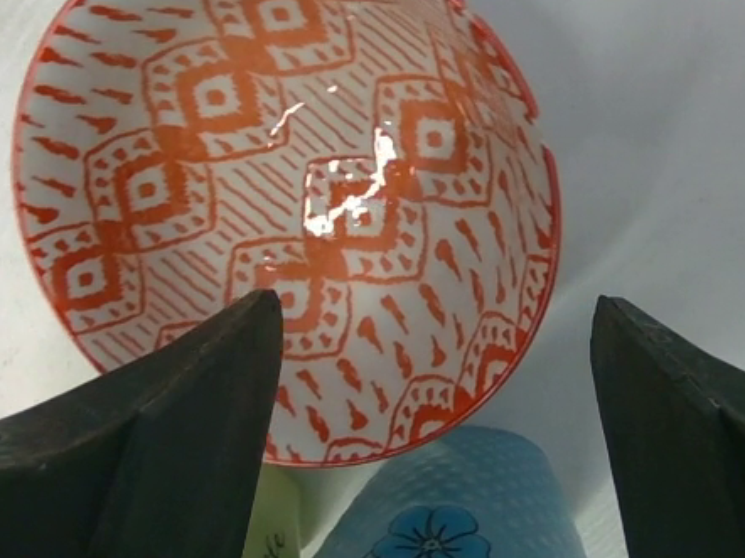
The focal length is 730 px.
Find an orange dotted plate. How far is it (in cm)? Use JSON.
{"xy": [278, 137], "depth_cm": 19.4}
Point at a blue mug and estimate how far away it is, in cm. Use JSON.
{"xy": [452, 547], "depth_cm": 15.2}
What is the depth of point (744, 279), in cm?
19.7
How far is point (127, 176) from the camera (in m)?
0.179
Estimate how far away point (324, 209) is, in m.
0.198
